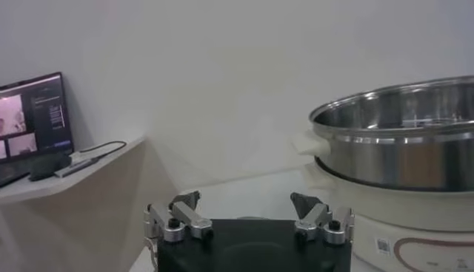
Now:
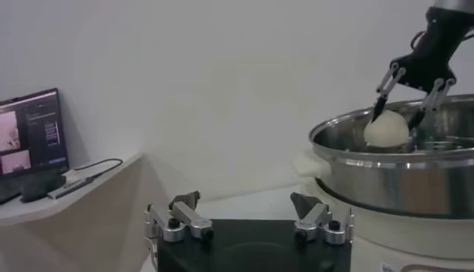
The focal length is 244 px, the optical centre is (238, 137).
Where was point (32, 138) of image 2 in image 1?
[38, 121]
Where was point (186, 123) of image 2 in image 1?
[188, 107]
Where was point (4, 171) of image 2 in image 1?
[11, 154]
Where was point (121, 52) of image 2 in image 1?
[123, 36]
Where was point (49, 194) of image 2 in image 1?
[55, 173]
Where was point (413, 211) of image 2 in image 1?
[409, 185]
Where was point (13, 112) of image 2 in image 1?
[19, 96]
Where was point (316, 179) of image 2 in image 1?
[316, 158]
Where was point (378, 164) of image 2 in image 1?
[377, 140]
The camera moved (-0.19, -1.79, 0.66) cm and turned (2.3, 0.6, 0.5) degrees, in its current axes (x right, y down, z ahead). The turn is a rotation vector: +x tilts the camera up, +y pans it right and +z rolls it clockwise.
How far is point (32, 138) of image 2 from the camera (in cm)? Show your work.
Match in image 1: (38, 121)
Lens distortion: small
With the camera's turn undone = (38, 121) rotated by (-2.3, -0.6, -0.5) degrees = (34, 132)
Disparity in y = 132 - 138 = -6 px, too small to triangulate
Estimated depth: about 74.6 cm
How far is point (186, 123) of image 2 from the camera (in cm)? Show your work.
Match in image 1: (188, 107)
Lens distortion: small
With the camera's turn undone = (188, 107) rotated by (-2.3, -0.6, -0.5) degrees = (185, 117)
Disparity in y = 117 - 123 = -6 px, too small to triangulate
Estimated depth: about 72.6 cm
